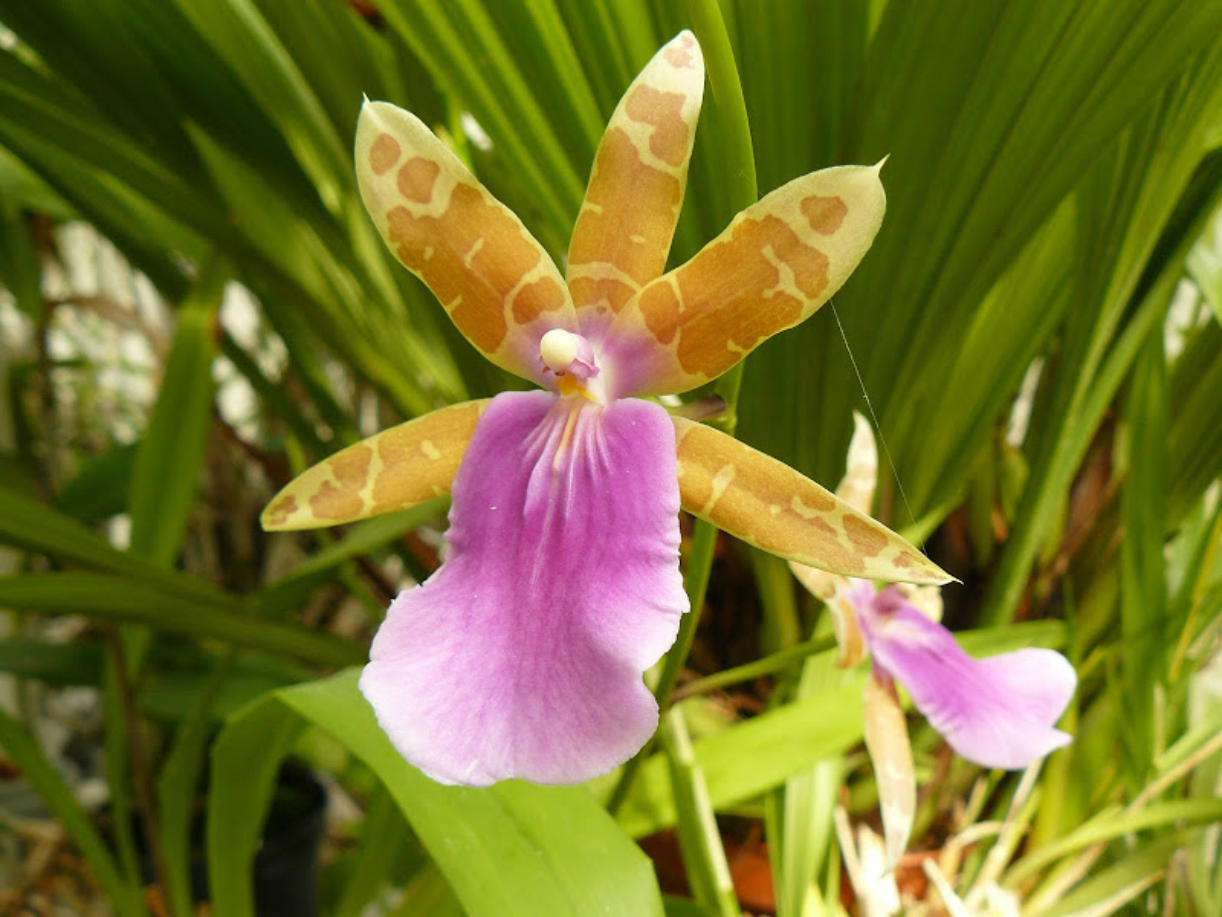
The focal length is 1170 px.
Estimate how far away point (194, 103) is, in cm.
20.3
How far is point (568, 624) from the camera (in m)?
0.115
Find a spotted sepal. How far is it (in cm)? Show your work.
Location: (636, 187)
Opposite edges: (587, 333), (685, 31)
Apparent span = √((685 − 587)² + (333 − 31)²) = 318 px
Actual span ≈ 3.4 cm
Depth = focal length × actual span / apparent span = 1170 × 3.4 / 318 = 12.5 cm
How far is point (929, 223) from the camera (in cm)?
16.2
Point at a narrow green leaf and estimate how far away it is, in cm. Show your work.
Location: (177, 428)
Opposite edges: (150, 557), (214, 260)
Apparent span = √((214 − 150)² + (557 − 260)²) = 304 px
Actual span ≈ 6.1 cm
Depth = focal length × actual span / apparent span = 1170 × 6.1 / 304 = 23.5 cm
